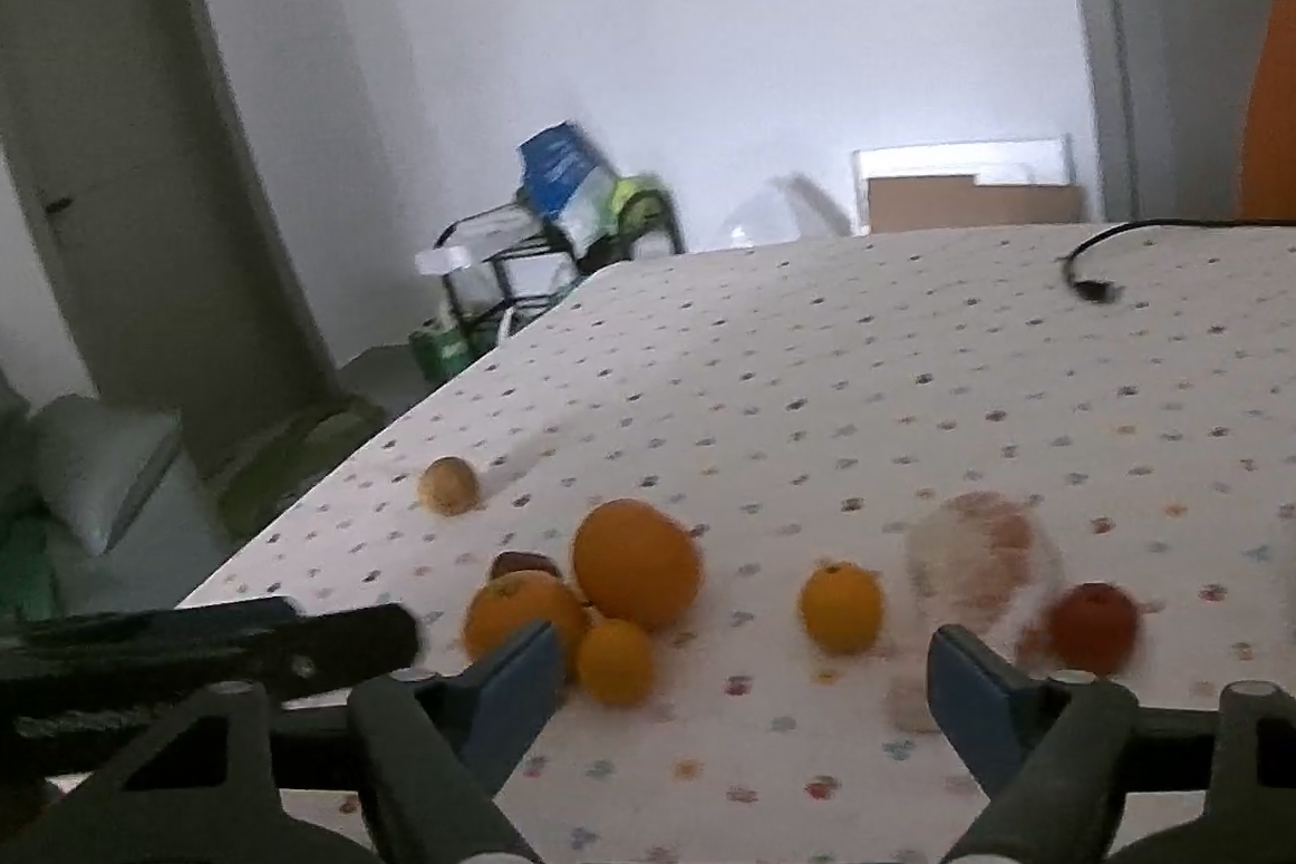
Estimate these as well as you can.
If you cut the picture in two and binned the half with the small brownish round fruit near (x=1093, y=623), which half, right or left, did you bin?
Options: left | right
right

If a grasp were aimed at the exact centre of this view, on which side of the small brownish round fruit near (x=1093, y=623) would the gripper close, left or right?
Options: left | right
left

